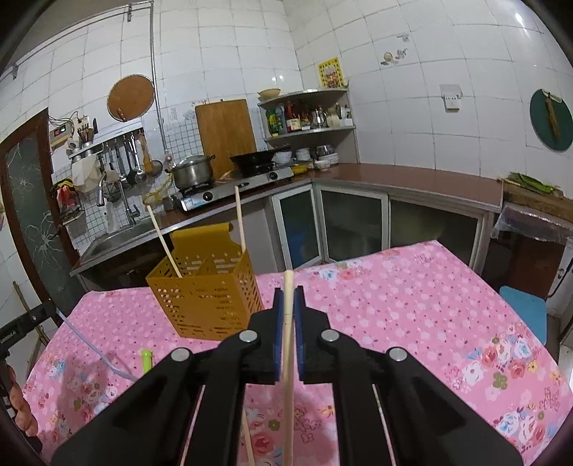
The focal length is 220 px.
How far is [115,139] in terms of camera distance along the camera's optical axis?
1030 millimetres

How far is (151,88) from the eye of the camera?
1.082m

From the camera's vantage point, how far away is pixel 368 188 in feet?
3.425

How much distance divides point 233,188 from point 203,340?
38.55 inches

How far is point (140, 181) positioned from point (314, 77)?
170.3cm

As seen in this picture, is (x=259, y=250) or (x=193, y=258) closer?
(x=193, y=258)

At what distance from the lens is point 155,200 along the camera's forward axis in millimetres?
1328

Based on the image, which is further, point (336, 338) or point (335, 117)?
point (335, 117)

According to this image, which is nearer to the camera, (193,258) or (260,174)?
(193,258)

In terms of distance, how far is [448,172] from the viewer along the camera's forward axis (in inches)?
41.80

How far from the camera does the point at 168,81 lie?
45.40 inches

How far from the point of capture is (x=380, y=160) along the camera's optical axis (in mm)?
1521

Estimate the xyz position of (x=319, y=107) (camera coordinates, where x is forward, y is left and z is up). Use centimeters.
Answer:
(152.5, -25.3, 101.7)

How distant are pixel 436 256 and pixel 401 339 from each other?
245 millimetres

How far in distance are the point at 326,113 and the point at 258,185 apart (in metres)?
0.864

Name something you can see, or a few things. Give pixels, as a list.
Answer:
- chopstick (288, 358)

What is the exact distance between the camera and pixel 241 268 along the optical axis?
29.3 centimetres

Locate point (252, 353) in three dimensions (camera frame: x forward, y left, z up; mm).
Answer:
(69, 12, -41)
